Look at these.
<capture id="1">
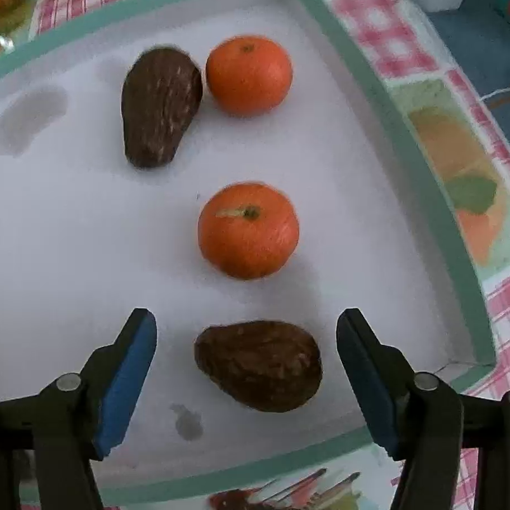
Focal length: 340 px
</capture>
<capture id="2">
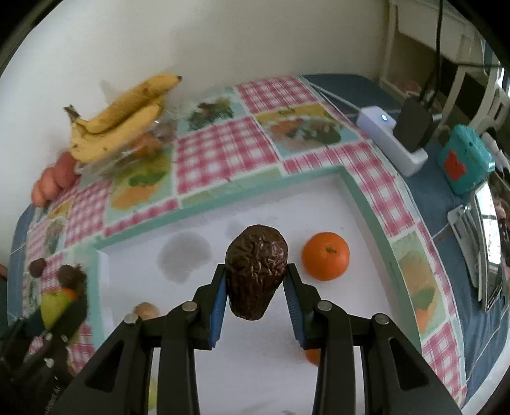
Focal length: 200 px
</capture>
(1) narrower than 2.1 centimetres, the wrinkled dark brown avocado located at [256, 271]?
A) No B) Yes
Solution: A)
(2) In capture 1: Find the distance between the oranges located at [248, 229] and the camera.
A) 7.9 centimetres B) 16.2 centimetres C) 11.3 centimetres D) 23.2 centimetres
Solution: C)
